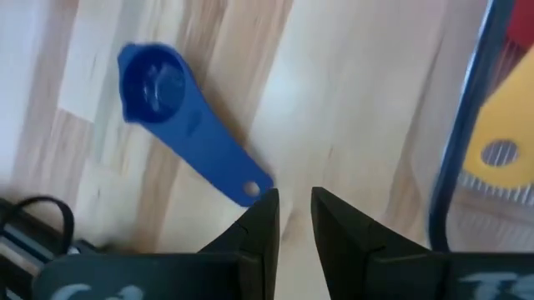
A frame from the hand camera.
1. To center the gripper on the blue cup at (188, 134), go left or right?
left
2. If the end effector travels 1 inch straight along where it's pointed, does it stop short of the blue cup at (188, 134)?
yes
